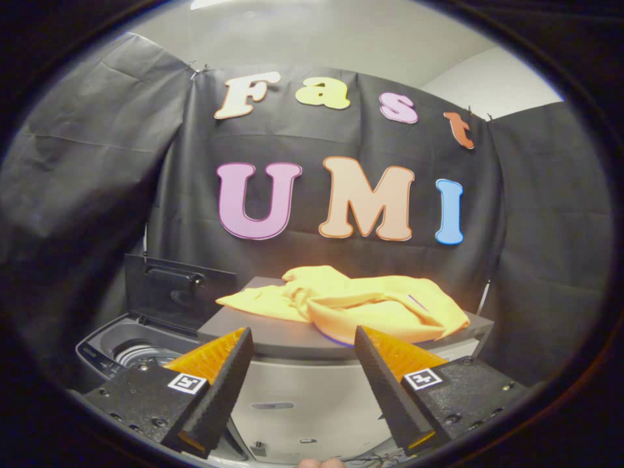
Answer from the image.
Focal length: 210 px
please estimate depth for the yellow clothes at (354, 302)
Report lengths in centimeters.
21 centimeters.
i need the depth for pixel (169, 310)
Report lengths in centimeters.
44 centimeters.
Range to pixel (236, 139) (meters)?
0.68 meters.
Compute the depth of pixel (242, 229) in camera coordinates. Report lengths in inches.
28 inches.
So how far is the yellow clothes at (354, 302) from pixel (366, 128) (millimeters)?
767 millimeters.
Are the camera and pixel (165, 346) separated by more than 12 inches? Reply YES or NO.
YES.
